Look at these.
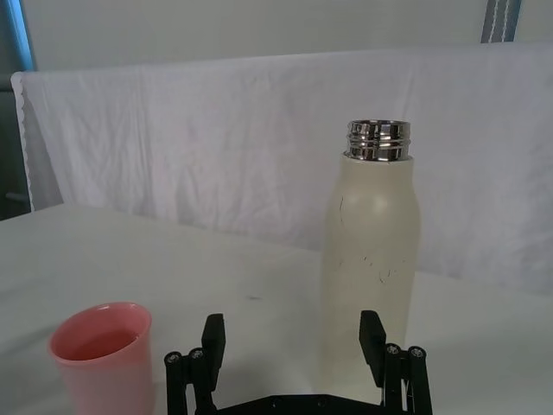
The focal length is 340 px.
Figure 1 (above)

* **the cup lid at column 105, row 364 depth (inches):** 8.6
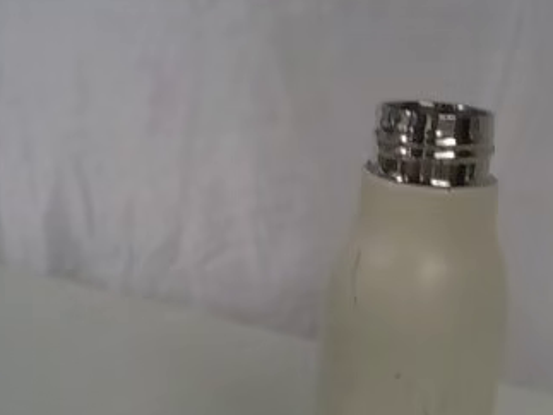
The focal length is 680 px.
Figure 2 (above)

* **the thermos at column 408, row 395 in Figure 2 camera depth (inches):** 8.5
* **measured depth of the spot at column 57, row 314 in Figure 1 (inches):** 16.0
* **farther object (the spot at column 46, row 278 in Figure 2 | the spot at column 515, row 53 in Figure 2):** spot at column 46, row 278 in Figure 2
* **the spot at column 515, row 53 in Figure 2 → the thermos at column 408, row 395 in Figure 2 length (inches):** 14.2
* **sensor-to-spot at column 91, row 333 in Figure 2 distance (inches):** 22.1
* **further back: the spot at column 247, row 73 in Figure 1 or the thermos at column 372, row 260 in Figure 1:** spot at column 247, row 73 in Figure 1
